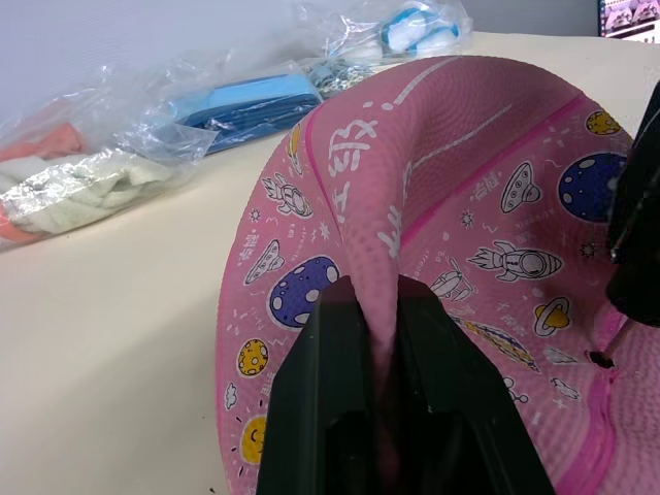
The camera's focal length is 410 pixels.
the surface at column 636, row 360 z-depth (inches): 4
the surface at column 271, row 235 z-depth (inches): 5
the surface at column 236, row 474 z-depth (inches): 4
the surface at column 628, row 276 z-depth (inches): 4
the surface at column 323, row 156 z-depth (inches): 4
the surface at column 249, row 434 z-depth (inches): 4
